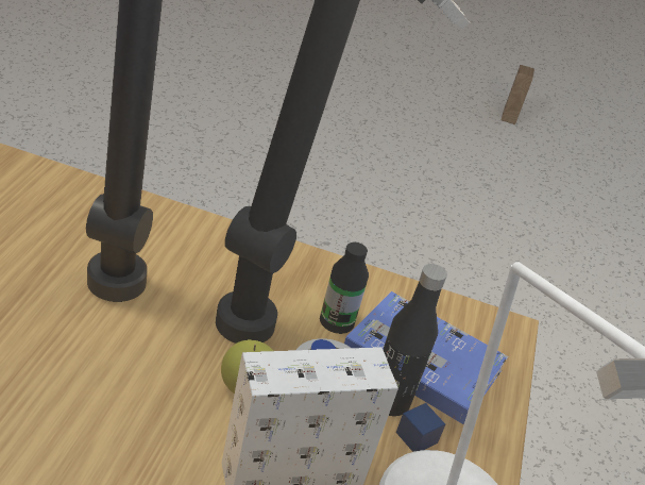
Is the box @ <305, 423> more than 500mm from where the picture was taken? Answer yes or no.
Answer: yes
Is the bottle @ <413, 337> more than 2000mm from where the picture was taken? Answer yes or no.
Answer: no
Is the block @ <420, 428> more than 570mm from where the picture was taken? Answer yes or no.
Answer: yes
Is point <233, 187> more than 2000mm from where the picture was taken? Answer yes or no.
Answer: yes
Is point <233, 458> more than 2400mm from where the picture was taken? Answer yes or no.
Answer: no
